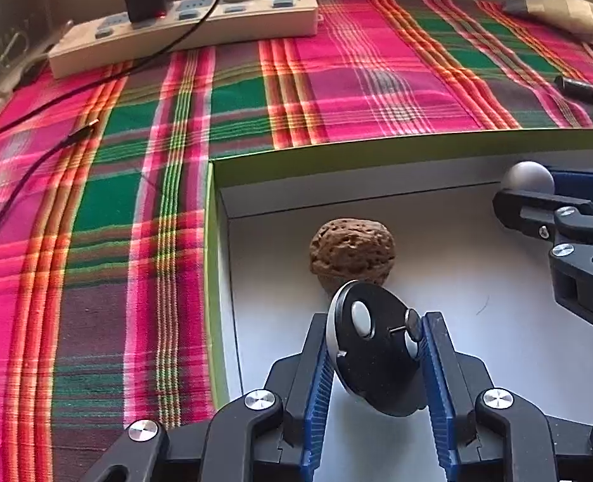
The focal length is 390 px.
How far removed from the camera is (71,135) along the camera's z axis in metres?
0.222

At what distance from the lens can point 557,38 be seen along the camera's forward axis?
1.082 ft

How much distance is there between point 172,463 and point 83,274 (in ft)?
0.404

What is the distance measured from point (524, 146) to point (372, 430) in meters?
0.148

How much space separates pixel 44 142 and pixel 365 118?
8.79 inches

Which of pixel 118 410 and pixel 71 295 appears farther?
pixel 71 295

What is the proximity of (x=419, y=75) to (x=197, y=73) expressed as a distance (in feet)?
0.537

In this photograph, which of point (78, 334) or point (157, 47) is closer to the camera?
point (78, 334)

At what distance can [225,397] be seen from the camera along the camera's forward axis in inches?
4.01

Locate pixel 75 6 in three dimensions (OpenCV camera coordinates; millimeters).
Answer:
(-317, -300, 396)

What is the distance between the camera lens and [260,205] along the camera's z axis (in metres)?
0.170

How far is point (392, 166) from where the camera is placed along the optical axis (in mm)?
164

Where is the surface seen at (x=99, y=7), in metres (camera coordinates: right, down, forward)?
(-0.282, -0.299, 0.407)

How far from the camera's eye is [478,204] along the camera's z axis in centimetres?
17.3

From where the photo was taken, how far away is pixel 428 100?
0.760 ft

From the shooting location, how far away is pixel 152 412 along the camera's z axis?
126mm

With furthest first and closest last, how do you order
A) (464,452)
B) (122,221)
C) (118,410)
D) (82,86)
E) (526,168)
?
(82,86), (122,221), (526,168), (118,410), (464,452)
